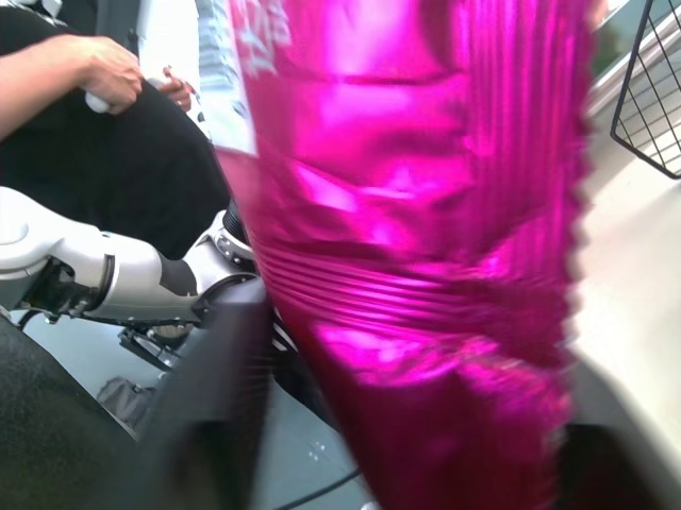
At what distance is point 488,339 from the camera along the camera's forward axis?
6.3 cm

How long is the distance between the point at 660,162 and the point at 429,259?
380 millimetres

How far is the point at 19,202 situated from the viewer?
0.263 m

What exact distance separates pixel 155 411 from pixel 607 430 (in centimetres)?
6.6

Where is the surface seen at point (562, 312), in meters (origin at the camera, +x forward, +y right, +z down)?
(0.065, 0.035, 0.009)

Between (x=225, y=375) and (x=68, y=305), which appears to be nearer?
(x=225, y=375)

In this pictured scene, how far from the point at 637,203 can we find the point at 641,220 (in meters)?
0.021

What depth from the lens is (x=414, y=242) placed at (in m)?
0.060

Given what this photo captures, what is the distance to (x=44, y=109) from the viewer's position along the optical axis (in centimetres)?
62.9

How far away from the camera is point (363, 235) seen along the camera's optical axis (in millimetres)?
61

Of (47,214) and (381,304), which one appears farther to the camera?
(47,214)

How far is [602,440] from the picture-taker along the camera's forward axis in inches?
2.39

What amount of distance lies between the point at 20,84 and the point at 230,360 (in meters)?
0.691

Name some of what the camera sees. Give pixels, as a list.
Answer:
- bag [426,213]

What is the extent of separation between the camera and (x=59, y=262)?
0.896 feet

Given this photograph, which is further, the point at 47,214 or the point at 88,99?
the point at 88,99

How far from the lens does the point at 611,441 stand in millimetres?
60

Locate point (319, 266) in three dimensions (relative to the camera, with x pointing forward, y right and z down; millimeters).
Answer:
(66, -3, 2)
